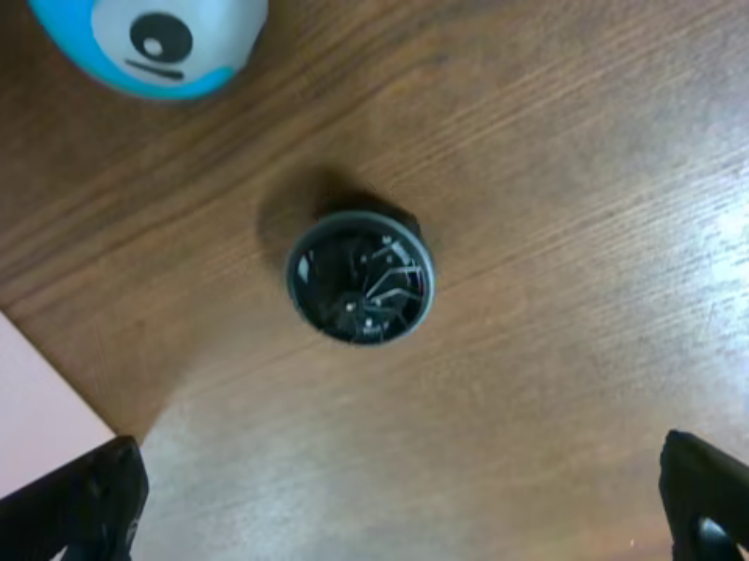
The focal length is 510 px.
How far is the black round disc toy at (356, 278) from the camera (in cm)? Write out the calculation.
True size ~ 5.1 cm
Edge pixels: (287, 278), (434, 278)
Size in pixels = 434 - 287 = 147 px
Distance = focal length * true size / size in pixels = 510 * 5.1 / 147 = 17.7 cm
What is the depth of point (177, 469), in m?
0.26
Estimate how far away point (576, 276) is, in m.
0.19
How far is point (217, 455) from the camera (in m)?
0.26
